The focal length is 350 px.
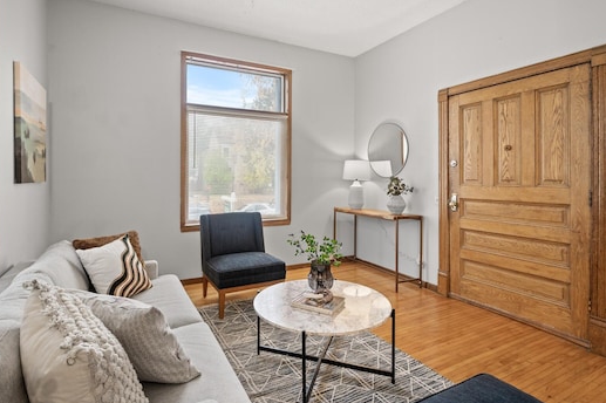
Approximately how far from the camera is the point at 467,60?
10.7ft

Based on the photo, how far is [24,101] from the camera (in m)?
2.13

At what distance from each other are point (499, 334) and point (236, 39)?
382cm

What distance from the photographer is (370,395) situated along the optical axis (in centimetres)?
193

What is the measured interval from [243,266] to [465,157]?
2298 mm

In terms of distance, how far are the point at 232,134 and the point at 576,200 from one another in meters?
3.22

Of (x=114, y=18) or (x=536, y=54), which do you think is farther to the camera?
(x=114, y=18)

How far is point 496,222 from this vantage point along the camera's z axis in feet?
10.1

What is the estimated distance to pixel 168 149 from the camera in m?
3.58

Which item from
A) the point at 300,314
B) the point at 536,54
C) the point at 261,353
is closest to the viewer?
the point at 300,314

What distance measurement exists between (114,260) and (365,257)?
3247 mm

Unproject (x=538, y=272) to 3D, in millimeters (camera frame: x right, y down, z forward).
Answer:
(1849, 551, 2823)

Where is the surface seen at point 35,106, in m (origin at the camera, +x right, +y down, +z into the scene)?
(-1.96, -0.70, 2.43)

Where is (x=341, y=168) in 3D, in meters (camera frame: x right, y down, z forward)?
(0.52, -0.47, 4.74)

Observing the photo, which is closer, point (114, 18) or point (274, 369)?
point (274, 369)

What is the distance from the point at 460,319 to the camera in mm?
2997

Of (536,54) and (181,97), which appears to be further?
(181,97)

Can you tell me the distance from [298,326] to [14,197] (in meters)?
1.88

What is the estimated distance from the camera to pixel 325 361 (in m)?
2.14

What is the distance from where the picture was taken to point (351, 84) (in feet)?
15.5

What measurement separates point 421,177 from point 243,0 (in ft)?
8.37

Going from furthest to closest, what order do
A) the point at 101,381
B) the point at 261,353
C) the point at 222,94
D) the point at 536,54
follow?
the point at 222,94 > the point at 536,54 > the point at 261,353 > the point at 101,381

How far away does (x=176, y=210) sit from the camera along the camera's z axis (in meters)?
3.66
